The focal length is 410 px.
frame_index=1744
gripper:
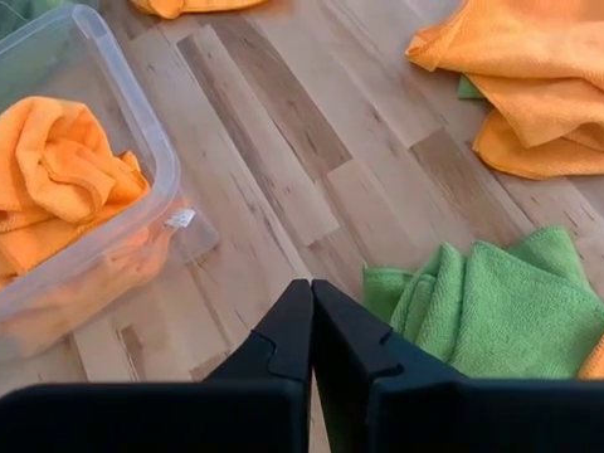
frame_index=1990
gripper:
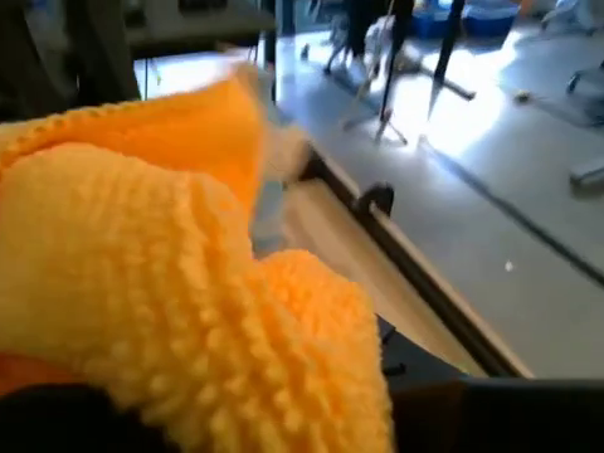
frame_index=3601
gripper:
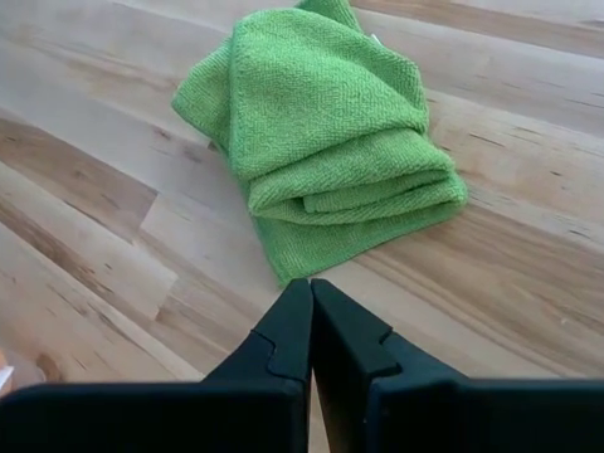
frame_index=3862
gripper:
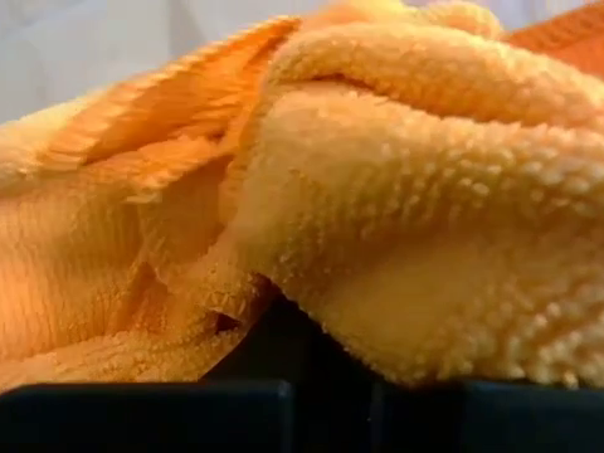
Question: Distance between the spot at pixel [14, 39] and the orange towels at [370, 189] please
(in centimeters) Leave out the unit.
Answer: 17.3

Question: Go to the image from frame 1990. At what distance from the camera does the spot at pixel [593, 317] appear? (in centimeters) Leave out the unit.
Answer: 159.3

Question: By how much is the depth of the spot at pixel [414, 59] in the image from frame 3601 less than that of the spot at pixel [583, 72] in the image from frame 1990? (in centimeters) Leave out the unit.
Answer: 292.6

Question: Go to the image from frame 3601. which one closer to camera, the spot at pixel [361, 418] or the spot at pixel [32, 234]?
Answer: spot at pixel [361, 418]

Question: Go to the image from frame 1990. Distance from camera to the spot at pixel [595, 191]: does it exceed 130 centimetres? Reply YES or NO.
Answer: YES

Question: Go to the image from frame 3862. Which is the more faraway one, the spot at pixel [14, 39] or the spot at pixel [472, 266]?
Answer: spot at pixel [14, 39]

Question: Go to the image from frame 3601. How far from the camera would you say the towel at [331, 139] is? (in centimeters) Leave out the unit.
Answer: 21.8

